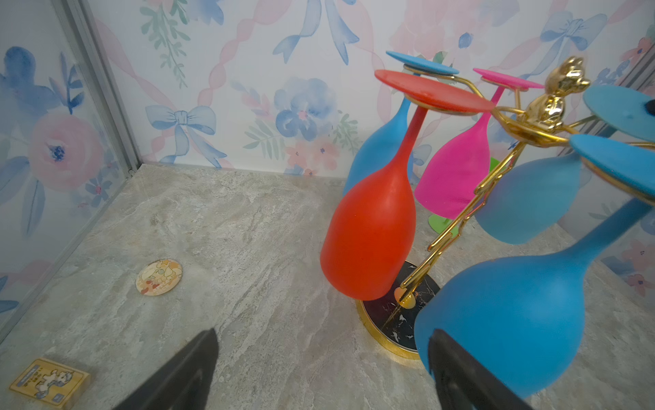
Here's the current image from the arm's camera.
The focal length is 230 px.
Where should a robot be, left or right of the round coaster at <160, 275>, to push it away from the side edge of the picture it's nearest?
Left.
After spinning the image half a turn, is the round coaster at <160, 275> on the left-hand side?
No.
